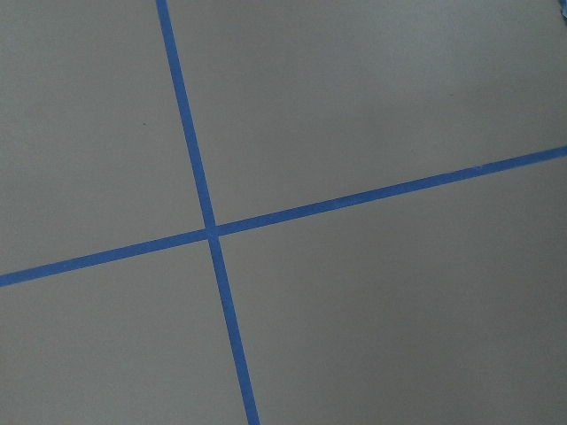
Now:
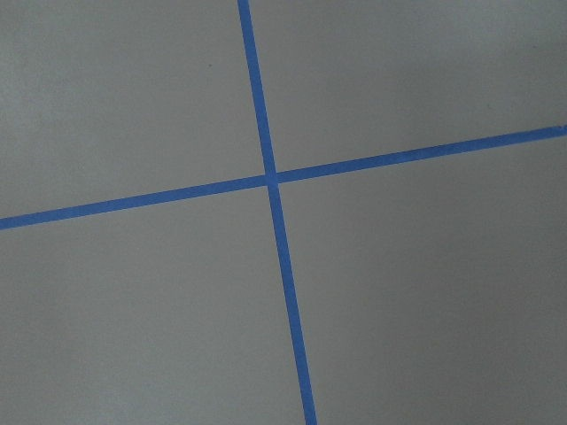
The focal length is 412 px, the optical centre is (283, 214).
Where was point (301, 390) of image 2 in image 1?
out of view
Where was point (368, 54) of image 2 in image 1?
[298, 107]
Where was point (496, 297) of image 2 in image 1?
[434, 332]
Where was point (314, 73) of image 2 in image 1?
[247, 126]
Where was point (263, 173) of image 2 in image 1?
[203, 227]
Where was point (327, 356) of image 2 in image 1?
[277, 406]
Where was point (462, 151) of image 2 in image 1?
[393, 195]
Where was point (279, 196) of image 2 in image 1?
[220, 249]
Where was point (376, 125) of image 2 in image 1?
[311, 174]
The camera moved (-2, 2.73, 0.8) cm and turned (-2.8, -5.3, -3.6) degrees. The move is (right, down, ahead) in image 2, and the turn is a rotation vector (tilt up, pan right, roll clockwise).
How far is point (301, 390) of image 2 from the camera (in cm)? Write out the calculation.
Match in image 1: out of view, so can't triangulate
Depth by eye ≈ 36.4 cm
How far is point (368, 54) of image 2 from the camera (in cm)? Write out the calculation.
Match in image 1: (298, 107)
Lens distortion: small
With the camera's turn undone = (298, 107) rotated by (2.8, 5.3, 3.6) degrees = (344, 87)
Shift in y = 87 - 54 = 33 px
Pixels from centre = 87 - 214 = -127 px
Depth = (focal length × move down - pixels from centre × move ahead) / shift = (412 × 2.73 - (-127) × 0.8) / 33 = (1124.76 - (-101.6)) / 33 = 1226.36 / 33 = 37.2 cm
